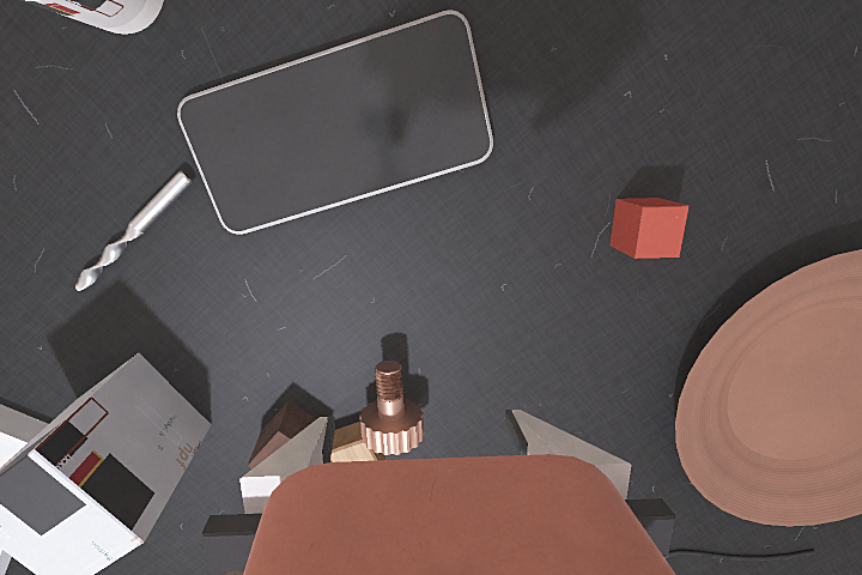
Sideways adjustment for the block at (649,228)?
12.4 centimeters right
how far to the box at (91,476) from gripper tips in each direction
14.6 centimeters left, 6.4 centimeters down, 5.3 centimeters forward
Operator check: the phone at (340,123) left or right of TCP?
Left
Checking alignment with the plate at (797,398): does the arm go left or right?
Right
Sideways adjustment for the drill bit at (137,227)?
14.4 centimeters left
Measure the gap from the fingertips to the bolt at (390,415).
12.9 centimeters
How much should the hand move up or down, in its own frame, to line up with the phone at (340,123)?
9.3 centimeters up
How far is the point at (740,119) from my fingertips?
23.9 centimeters
